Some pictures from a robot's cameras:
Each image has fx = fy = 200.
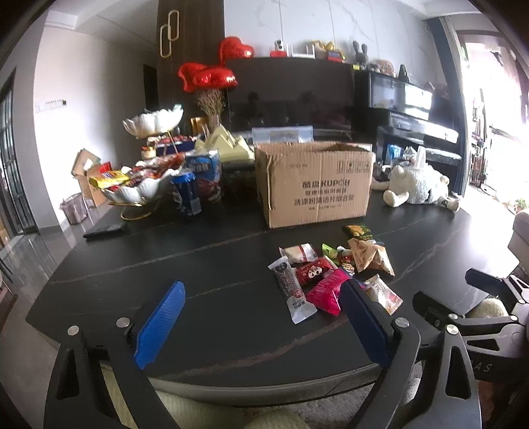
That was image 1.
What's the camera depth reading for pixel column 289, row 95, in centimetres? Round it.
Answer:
roughly 151 cm
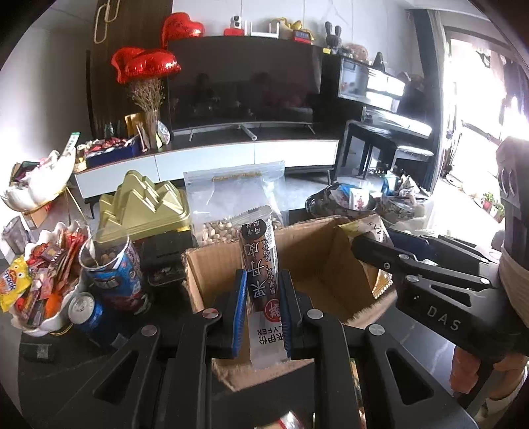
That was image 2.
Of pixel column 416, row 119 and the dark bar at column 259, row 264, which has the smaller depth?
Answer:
the dark bar at column 259, row 264
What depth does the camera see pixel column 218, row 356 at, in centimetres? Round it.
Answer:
roughly 6 cm
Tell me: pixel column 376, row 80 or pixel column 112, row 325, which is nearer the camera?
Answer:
pixel column 112, row 325
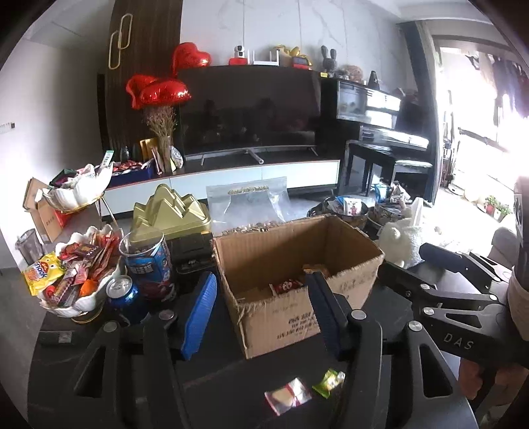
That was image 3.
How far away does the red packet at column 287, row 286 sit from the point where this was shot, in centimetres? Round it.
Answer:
roughly 39 cm
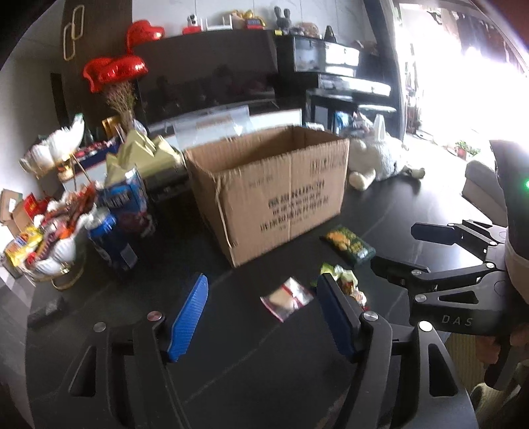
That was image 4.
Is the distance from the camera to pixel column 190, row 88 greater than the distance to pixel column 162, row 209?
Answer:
yes
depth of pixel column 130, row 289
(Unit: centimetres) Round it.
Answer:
roughly 27 cm
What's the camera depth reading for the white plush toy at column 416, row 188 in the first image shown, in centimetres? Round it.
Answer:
roughly 45 cm
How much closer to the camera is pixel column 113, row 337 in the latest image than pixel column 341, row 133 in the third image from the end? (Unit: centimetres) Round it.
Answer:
132 cm
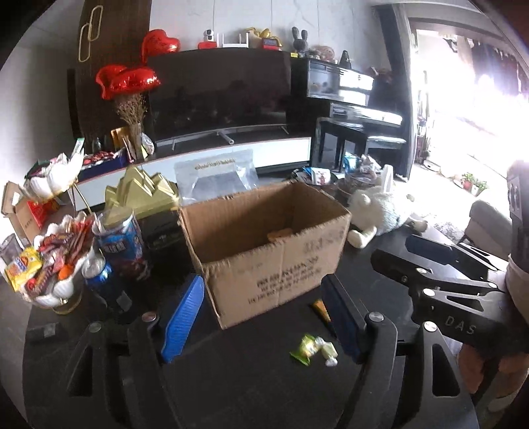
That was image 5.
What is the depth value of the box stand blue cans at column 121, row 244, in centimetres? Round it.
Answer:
roughly 30 cm
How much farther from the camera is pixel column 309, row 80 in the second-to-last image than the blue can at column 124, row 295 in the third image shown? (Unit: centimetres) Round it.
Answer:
103 cm
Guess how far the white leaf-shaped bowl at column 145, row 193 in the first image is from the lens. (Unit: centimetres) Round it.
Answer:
roughly 42 cm
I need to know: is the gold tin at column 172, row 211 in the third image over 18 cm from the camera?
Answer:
yes
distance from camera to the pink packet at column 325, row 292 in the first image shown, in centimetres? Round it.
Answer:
roughly 24 cm
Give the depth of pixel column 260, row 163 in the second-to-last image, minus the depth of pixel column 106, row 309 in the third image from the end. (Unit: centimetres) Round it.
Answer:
-11 cm
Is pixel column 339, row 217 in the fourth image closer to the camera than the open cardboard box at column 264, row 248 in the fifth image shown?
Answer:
no
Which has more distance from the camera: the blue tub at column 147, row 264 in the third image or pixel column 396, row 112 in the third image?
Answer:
pixel column 396, row 112 in the third image
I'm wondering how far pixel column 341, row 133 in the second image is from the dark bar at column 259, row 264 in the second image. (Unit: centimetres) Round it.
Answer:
roughly 158 cm
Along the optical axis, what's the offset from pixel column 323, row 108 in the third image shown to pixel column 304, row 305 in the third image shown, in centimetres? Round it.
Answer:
roughly -132 cm
